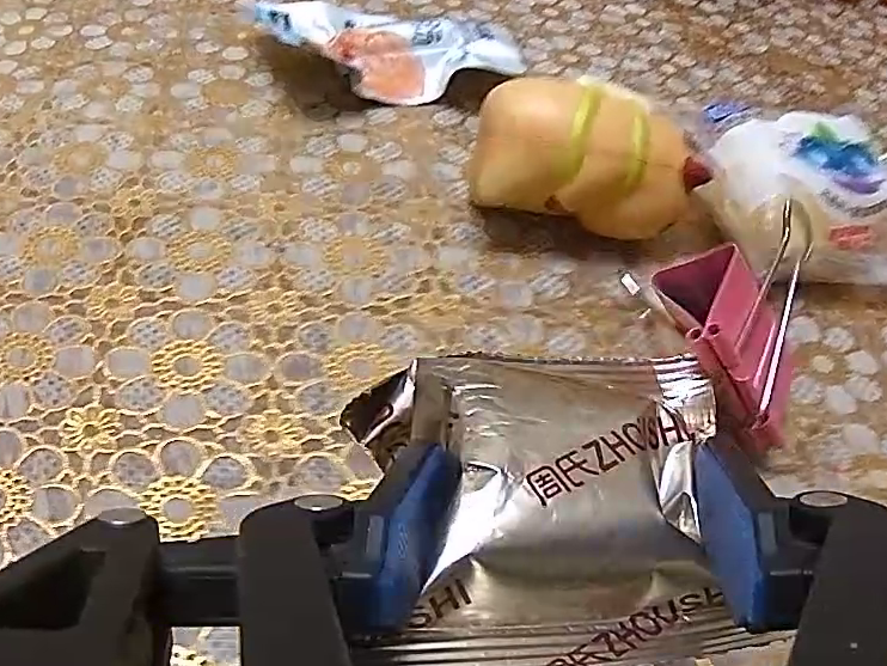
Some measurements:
[request] Seen from the wrist camera, is moving the blueberry label toward the flat snack sachet a move to the right or to the left?
A: right
B: left
[reply] B: left
[request] The silver foil snack packet is the destination. Which way should the pink binder clip be pushed: left or right?
A: right
B: left
[reply] B: left
[request] the move from the yellow plush toy at (580, 158) to the blueberry label at (819, 183) in camera left/right, up/down, forward/back?
A: left 3.1 inches; down 0.3 inches; forward 0.5 inches
B: right 3.1 inches; down 0.3 inches; forward 0.5 inches
[reply] B: right 3.1 inches; down 0.3 inches; forward 0.5 inches
[request] Quick check: is the yellow plush toy more than 3 inches wide?
A: No
B: Yes
[reply] A: No
[request] Is the silver foil snack packet a place that the yellow plush toy reaches by moving closer to the camera or farther from the camera?
A: closer
B: farther
[reply] A: closer
[request] Which is it for the pink binder clip to reach the flat snack sachet: farther from the camera, or closer to it?
A: closer
B: farther
[reply] B: farther
